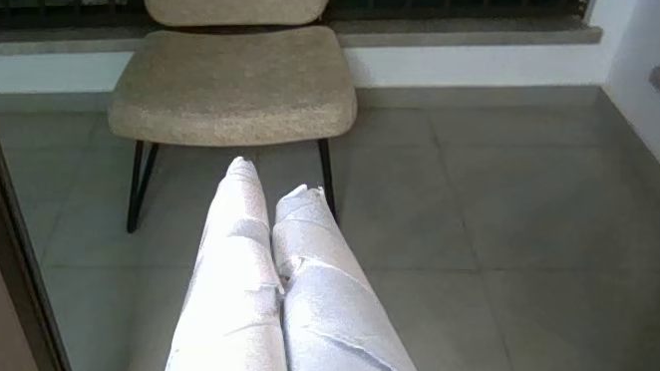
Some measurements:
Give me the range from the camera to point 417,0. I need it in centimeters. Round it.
219 centimeters
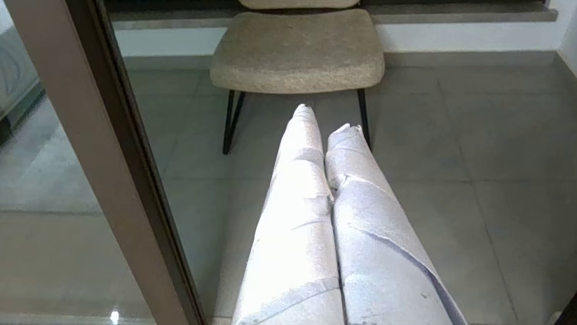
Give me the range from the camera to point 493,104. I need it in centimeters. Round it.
190 centimeters
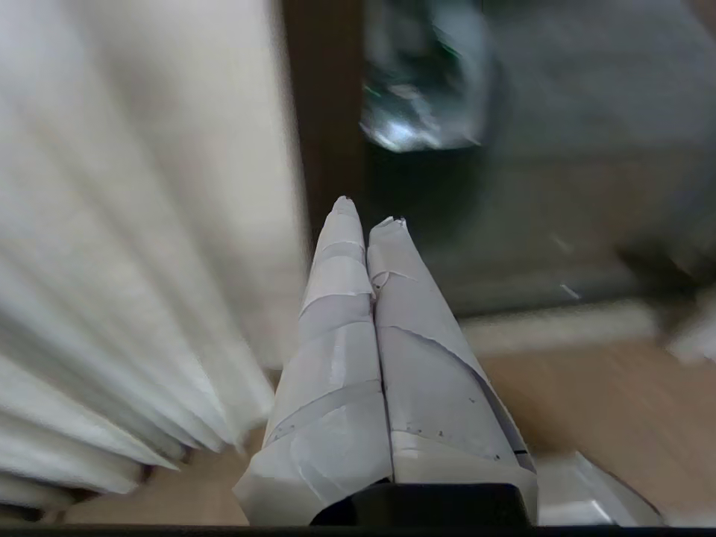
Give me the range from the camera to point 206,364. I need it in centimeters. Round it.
79 centimeters
